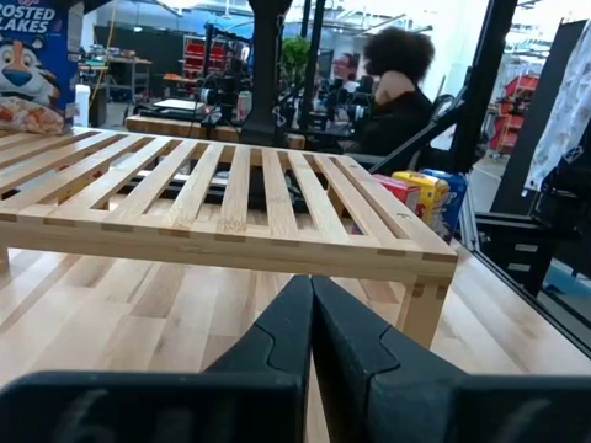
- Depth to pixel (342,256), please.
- The camera is 8.0 inches from pixel (342,256).
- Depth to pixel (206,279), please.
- The camera is 19.0 inches from pixel (206,279).
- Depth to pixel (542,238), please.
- The camera is 32.1 inches from pixel (542,238).
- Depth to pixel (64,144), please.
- The camera is 12.4 inches from pixel (64,144).
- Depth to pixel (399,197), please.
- The camera is 21.5 inches from pixel (399,197).
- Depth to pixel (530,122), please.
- The camera is 135.9 inches from pixel (530,122).
